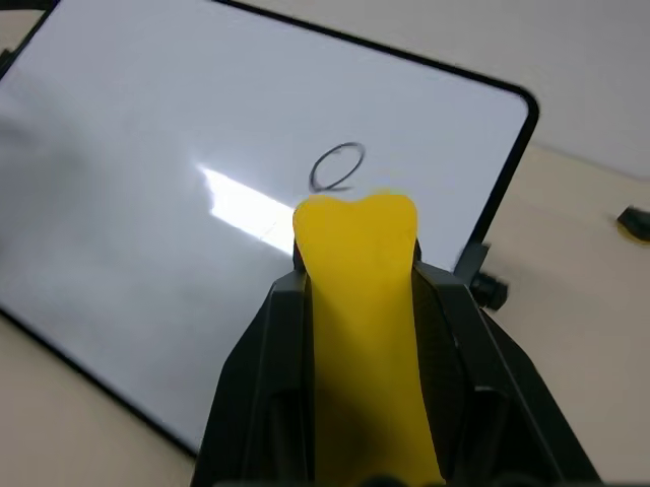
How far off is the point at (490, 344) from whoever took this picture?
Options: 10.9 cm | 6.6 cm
6.6 cm
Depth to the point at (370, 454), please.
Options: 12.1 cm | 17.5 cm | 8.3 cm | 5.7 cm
8.3 cm
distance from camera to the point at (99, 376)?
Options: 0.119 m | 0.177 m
0.177 m
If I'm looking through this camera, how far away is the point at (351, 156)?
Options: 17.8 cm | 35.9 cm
17.8 cm
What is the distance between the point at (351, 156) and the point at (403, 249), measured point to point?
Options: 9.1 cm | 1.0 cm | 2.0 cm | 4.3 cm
9.1 cm
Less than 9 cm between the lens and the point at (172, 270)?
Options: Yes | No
No
